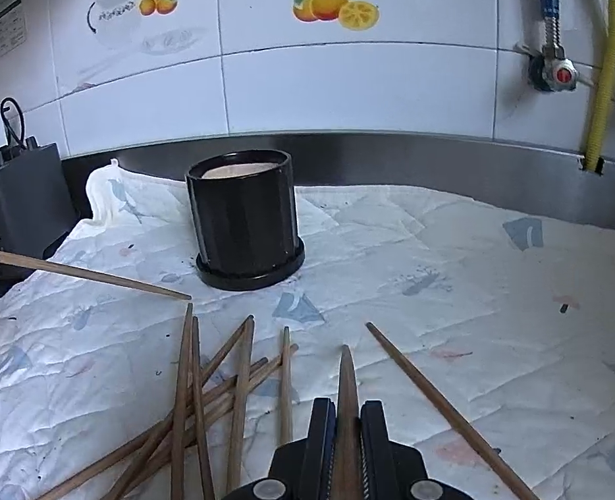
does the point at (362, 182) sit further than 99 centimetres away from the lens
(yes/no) No.
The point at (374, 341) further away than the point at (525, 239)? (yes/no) No.
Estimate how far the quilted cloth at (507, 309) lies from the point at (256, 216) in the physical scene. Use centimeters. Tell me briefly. I get 23.5 centimetres.
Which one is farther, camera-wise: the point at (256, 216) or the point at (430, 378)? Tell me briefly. The point at (256, 216).
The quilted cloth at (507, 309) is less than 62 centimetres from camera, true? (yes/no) Yes.
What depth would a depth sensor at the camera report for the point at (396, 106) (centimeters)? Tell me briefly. 44.6 centimetres or so.
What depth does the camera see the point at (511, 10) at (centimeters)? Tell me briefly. 35.0 centimetres or so.
